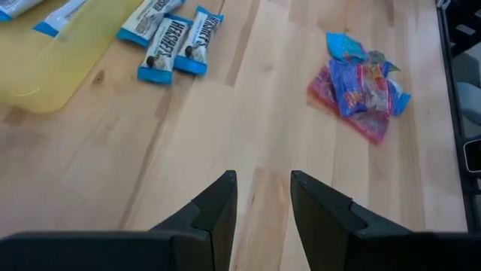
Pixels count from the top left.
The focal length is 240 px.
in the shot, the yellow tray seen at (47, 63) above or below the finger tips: Above.
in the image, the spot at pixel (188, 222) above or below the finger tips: Below.
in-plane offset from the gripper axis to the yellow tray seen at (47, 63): 14.8 cm left / 4.6 cm up.
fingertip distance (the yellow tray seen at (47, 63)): 17.5 cm.
